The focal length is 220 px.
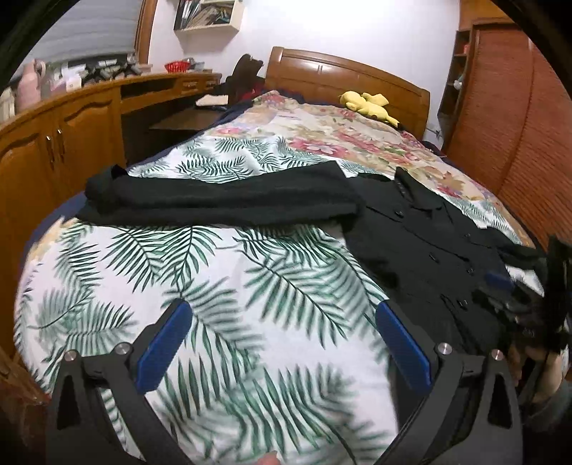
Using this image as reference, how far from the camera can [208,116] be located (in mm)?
1123

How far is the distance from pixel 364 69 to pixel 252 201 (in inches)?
74.42

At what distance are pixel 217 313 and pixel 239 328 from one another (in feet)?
0.077

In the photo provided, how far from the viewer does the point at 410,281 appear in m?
0.223

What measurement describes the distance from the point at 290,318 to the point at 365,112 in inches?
66.13

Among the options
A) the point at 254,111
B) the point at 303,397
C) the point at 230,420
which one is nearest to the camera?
the point at 230,420

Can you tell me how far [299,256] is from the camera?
0.259 m

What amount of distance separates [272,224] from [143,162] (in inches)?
14.10

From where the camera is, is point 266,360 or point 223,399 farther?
point 266,360

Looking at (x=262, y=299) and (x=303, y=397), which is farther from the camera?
(x=262, y=299)

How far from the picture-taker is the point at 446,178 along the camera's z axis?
2.476 feet

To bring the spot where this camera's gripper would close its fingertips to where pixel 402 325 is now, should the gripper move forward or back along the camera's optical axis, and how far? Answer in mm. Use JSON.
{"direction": "back", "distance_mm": 44}

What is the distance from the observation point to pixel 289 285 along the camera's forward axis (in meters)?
0.224

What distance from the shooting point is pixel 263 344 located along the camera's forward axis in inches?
6.56

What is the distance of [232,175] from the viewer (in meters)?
0.427

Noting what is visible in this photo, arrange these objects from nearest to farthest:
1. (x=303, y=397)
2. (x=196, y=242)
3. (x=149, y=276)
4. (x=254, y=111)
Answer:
(x=303, y=397), (x=149, y=276), (x=196, y=242), (x=254, y=111)

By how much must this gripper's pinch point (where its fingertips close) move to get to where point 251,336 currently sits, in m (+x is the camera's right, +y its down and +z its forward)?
(-0.027, 0.048, 0.040)

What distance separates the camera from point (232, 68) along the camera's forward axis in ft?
4.952

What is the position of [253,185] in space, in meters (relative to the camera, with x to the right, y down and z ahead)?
(-0.048, -0.082, 0.337)

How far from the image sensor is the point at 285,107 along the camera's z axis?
1.256 meters

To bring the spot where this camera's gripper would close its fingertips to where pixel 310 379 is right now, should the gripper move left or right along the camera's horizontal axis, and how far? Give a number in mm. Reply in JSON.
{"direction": "right", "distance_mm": 20}

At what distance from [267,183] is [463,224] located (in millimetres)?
506

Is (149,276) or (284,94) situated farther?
(284,94)

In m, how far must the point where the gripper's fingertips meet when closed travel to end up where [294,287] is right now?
0.094

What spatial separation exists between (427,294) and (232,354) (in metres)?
0.216

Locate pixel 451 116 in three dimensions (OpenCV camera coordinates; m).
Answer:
(1.392, -1.012, 1.209)

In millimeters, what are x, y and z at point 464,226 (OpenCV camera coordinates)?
(469, -30, 427)
